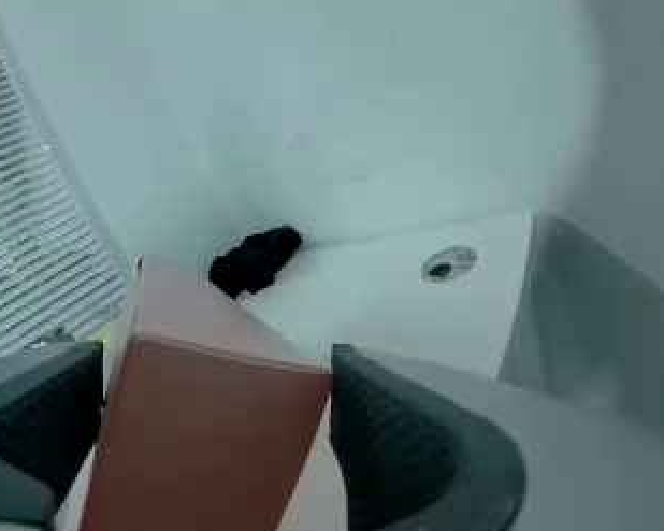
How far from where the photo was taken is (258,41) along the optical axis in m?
0.432

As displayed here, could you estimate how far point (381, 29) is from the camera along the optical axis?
1.160 feet

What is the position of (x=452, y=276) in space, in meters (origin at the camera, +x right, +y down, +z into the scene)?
(0.136, 0.014, 0.389)

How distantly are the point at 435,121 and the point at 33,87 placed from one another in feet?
2.507

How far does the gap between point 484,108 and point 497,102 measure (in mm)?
17

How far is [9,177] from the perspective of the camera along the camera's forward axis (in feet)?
1.389

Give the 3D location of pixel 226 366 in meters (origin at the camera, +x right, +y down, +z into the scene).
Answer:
(-0.025, 0.027, 0.081)

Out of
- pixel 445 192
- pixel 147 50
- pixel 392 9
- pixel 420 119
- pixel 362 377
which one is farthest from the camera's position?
pixel 147 50

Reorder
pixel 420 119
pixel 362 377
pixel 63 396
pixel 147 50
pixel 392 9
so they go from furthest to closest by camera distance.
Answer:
pixel 147 50 → pixel 420 119 → pixel 392 9 → pixel 362 377 → pixel 63 396

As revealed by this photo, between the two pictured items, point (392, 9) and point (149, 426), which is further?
point (392, 9)

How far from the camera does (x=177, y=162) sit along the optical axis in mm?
666

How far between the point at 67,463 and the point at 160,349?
0.041 metres

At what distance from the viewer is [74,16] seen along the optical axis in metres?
0.455

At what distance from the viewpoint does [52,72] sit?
437mm

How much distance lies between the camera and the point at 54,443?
5.6 cm

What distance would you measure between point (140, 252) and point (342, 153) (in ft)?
1.483

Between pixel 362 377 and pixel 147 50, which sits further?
pixel 147 50

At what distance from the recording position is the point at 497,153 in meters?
0.397

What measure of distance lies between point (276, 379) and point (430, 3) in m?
0.412

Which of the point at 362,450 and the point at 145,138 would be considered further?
the point at 145,138

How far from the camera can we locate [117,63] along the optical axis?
21.59 inches

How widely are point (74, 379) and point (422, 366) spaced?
0.086 metres

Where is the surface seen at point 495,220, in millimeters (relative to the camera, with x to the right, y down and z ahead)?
(214, -50, 434)
